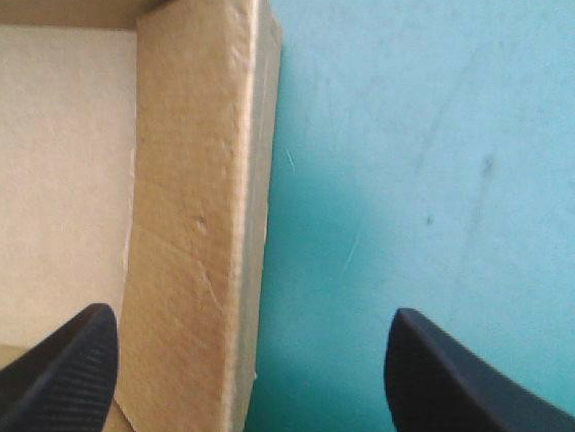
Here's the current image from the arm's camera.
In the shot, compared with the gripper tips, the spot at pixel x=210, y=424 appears lower.
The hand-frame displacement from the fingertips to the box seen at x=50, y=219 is 10.6 cm left, 2.8 cm down and 14.9 cm forward.
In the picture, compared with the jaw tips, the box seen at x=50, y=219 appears higher.
